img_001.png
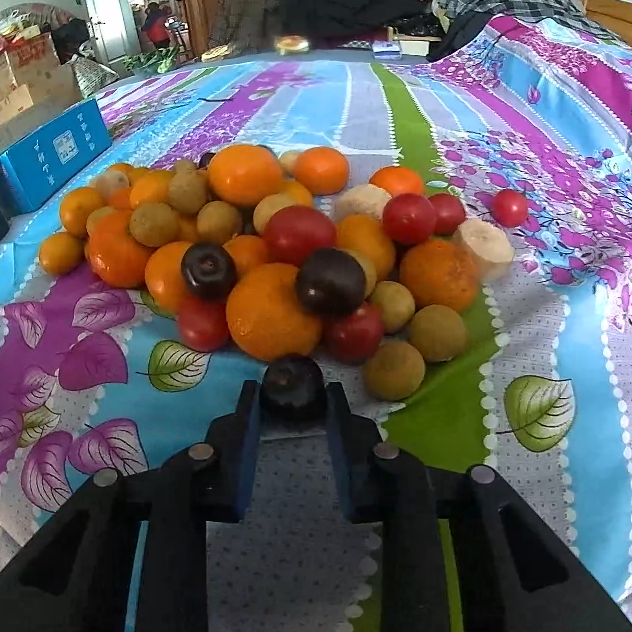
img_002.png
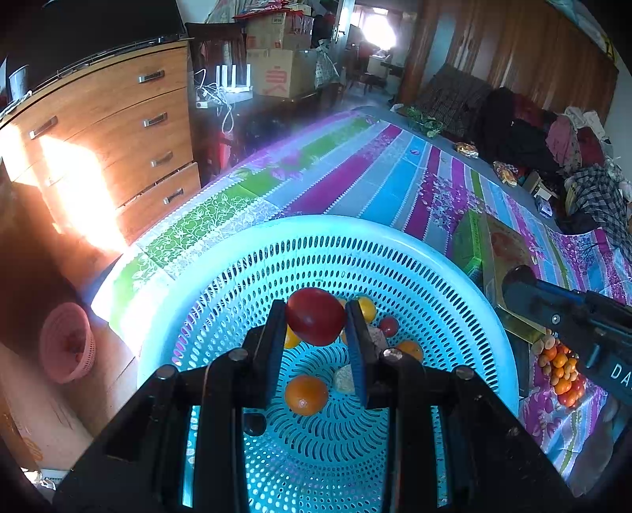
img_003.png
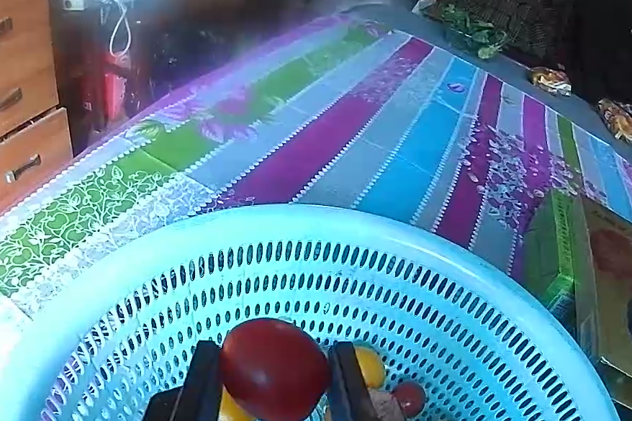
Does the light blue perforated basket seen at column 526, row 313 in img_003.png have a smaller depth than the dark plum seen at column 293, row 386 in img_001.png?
nope

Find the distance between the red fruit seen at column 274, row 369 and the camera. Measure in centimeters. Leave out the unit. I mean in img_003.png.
10.6

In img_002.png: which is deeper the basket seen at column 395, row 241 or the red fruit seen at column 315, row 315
basket

